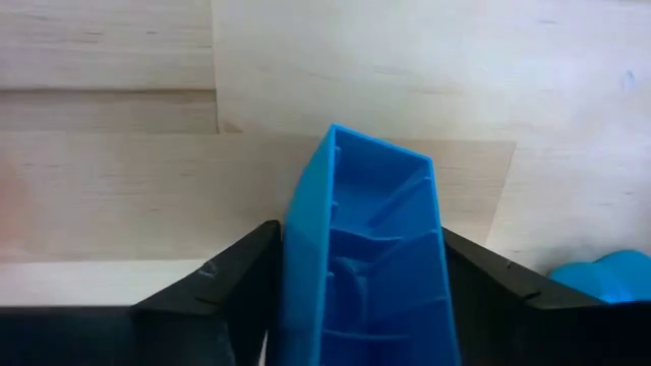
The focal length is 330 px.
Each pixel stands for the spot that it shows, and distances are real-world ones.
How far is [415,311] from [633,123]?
0.107m

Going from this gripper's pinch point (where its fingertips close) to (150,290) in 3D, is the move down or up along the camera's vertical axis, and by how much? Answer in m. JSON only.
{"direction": "down", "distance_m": 0.021}

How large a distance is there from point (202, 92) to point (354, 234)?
0.058 meters

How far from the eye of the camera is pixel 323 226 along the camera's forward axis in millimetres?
71

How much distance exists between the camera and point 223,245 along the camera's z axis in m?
0.114

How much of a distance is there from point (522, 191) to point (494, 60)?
0.050 meters

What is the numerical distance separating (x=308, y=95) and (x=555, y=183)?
0.317ft

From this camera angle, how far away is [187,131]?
9.7cm

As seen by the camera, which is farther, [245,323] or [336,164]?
[336,164]

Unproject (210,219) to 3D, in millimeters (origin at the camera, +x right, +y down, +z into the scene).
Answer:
(-38, 13, 109)

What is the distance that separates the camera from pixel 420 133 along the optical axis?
0.106 meters

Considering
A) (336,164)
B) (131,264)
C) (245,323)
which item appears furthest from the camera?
(131,264)

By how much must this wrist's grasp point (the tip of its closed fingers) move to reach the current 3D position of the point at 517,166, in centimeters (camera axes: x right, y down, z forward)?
(5.7, -2.4, 0.7)

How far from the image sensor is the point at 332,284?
0.094 m

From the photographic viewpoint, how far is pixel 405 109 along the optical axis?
0.337 ft

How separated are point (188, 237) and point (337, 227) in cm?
5.2

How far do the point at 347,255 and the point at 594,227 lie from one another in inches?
4.27

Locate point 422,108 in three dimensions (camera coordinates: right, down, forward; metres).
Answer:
(0.031, -0.023, 0.103)

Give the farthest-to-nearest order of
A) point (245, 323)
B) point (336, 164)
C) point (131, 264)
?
point (131, 264) → point (336, 164) → point (245, 323)

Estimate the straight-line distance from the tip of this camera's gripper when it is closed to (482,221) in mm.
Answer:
51

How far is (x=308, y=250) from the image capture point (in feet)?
0.251

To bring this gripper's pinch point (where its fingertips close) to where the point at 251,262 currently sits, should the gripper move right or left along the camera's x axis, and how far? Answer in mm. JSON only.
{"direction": "left", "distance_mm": 27}

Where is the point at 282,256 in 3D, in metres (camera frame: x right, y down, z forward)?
(-0.012, 0.022, 0.097)

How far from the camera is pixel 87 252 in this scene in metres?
0.109

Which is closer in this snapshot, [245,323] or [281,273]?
[245,323]

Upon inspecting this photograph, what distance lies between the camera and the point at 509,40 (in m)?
0.098

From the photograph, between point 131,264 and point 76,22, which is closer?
point 76,22
